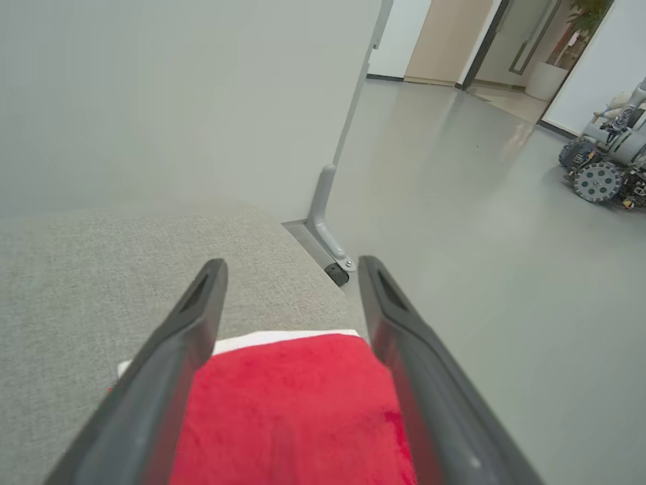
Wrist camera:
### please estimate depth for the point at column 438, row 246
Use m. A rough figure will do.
1.24

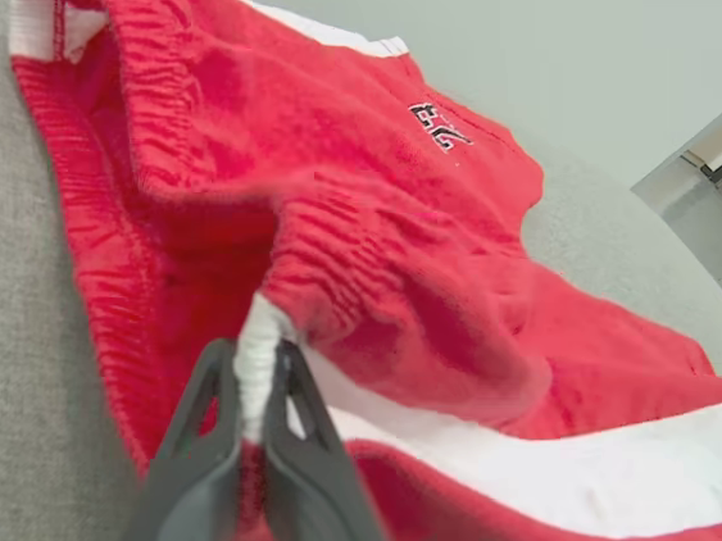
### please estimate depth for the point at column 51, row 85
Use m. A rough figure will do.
0.18

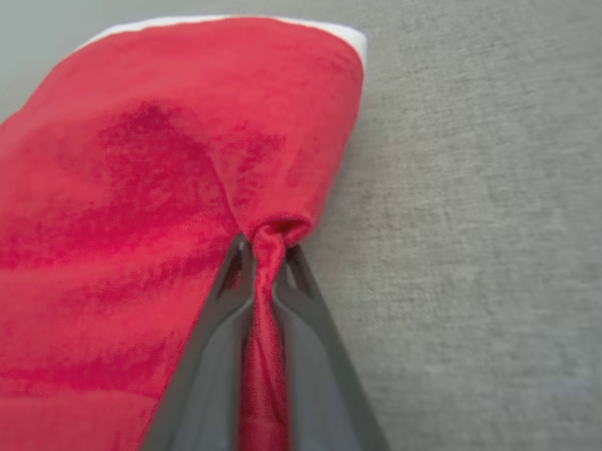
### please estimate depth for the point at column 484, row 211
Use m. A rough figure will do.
0.11

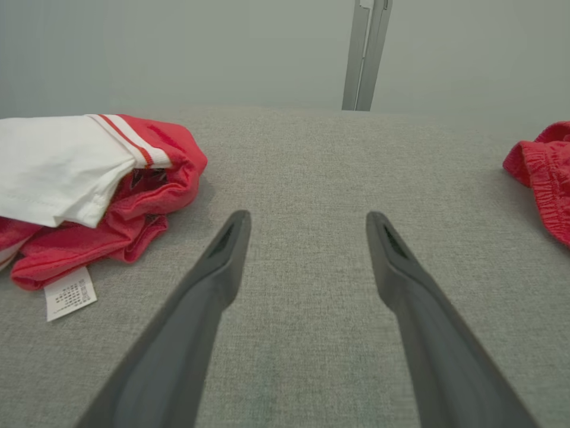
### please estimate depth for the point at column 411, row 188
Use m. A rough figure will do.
0.25

